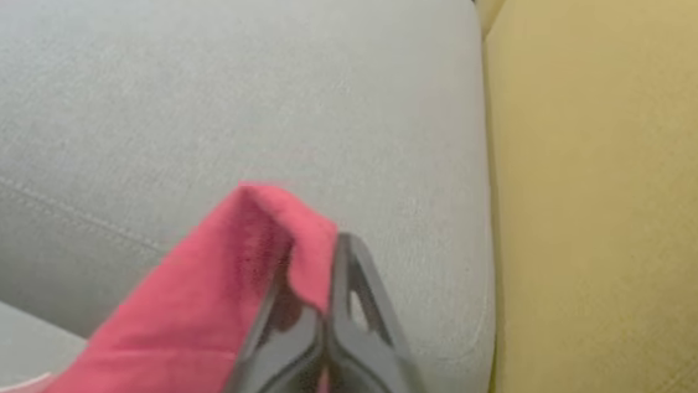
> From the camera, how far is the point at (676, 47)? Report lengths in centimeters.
48.1 centimetres
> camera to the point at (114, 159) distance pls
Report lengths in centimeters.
44.5 centimetres
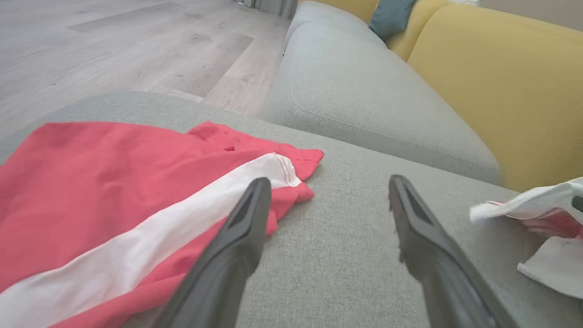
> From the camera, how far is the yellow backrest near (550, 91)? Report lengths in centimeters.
62.2 centimetres
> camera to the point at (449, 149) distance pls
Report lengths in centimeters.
62.7 centimetres
